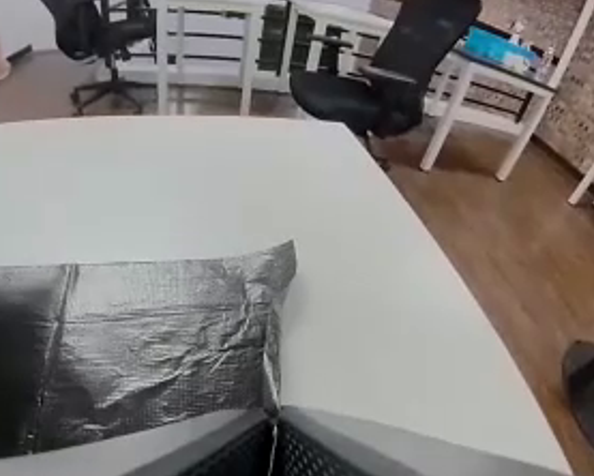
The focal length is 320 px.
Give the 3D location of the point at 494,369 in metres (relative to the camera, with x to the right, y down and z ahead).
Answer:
(0.102, 0.067, 0.147)

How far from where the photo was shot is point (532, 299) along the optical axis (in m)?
1.359

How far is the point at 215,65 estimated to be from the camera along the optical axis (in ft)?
7.989

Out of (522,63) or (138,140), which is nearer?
(138,140)

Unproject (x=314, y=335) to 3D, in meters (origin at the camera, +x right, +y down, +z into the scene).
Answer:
(0.008, 0.045, 0.145)

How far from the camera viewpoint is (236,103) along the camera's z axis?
7.235 feet

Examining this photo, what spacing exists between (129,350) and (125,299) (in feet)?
0.087

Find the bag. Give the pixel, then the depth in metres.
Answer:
(78, 348), 0.117 metres

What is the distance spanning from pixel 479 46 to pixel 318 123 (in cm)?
218.8

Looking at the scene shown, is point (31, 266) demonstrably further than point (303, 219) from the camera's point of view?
No

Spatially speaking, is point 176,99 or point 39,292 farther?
point 176,99

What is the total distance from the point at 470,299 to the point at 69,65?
372.8 cm

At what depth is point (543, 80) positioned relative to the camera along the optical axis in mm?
1730

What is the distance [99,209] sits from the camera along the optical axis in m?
0.174

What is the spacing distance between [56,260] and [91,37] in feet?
7.151

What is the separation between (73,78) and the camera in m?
2.274

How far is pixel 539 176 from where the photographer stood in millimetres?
2471

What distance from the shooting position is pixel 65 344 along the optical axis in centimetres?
11.7
